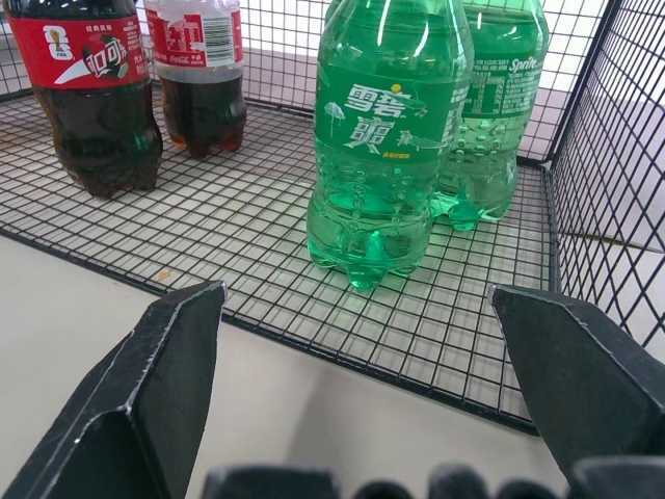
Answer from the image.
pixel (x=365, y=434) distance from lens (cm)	14.6
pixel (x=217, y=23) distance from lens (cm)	27.4
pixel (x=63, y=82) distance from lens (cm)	21.9
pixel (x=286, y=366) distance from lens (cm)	16.8
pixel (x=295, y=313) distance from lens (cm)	19.3
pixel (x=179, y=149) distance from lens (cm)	33.3
